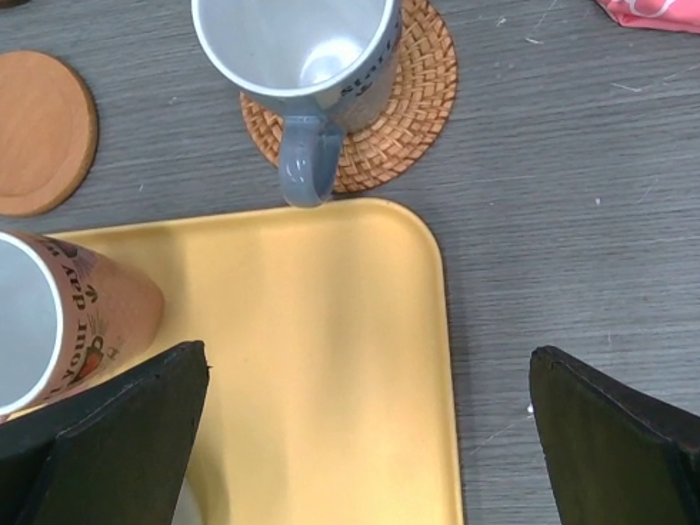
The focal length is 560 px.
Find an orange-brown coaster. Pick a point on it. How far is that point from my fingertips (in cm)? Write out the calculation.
Where the fingertips would meet: pixel (365, 357), depth: about 14.9 cm
Orange-brown coaster: pixel (20, 136), depth: about 29.8 cm
Ahead = object depth - fingertip depth = 29.8 - 14.9 = 14.9 cm
Right of the fingertips: about -18.7 cm
Down from the fingertips: about -10.0 cm
Distance = sqrt(ahead^2 + right^2 + down^2) = sqrt(14.9^2 + (-18.7)^2 + (-10.0)^2) = 25.9 cm
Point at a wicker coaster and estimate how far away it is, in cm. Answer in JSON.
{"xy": [386, 148], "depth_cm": 26.7}
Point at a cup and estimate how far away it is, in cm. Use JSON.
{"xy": [297, 19], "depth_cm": 24.3}
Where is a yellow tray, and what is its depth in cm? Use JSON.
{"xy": [326, 479], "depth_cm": 27.2}
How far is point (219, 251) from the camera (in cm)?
28.2
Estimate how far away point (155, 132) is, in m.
0.29
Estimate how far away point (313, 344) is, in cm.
27.4
